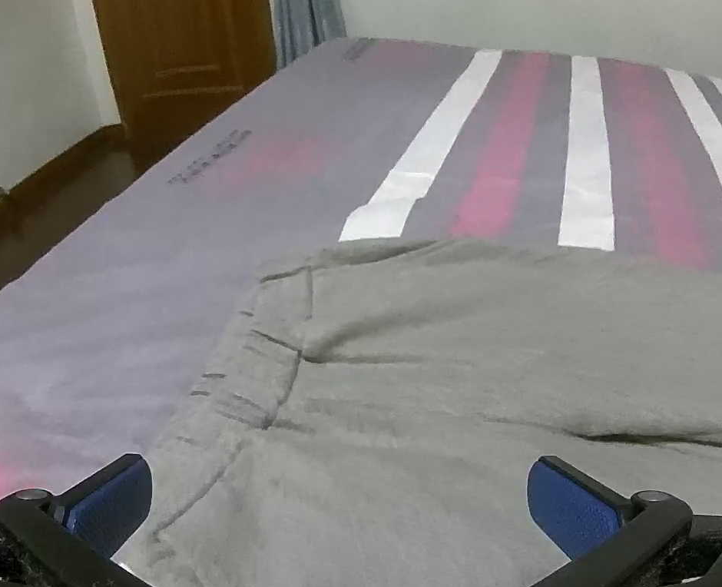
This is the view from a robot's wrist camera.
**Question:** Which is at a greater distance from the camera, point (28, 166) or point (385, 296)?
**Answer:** point (28, 166)

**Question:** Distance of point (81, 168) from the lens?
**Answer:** about 2296 millimetres

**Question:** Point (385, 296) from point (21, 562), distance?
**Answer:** about 391 millimetres

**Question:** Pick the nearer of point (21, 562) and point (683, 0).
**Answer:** point (21, 562)

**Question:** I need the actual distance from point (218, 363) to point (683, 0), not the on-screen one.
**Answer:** about 1940 millimetres

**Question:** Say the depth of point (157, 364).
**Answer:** about 428 millimetres

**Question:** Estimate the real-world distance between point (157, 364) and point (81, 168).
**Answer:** about 2252 millimetres

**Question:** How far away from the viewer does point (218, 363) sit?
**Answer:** about 413 millimetres

